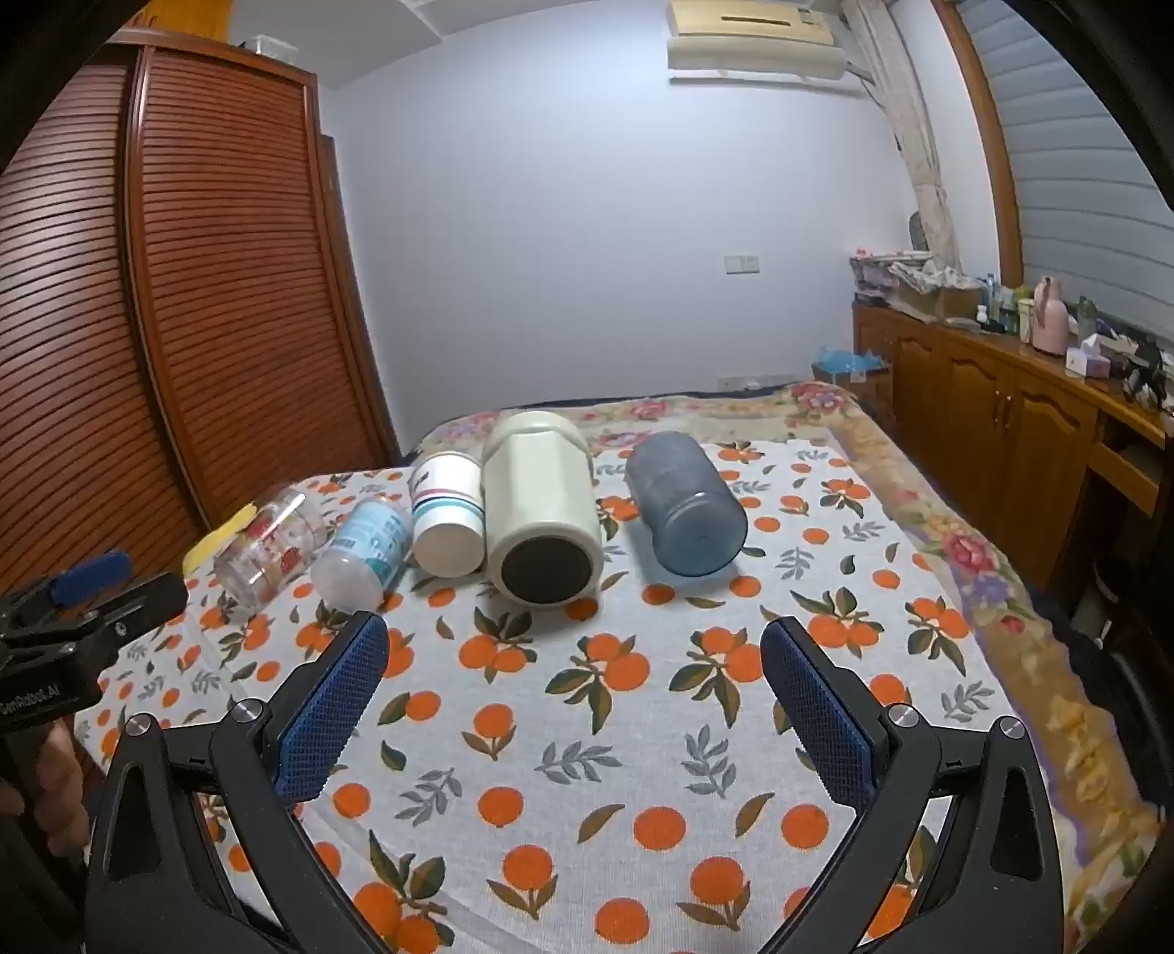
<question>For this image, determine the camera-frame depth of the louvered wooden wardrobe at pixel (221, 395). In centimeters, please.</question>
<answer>75.9 centimeters</answer>
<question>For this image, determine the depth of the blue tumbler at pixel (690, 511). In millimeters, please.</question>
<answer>261 millimeters</answer>
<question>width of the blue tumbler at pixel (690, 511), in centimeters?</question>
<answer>5.8 centimeters</answer>
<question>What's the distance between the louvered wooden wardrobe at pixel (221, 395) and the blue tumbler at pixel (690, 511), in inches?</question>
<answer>39.7 inches</answer>
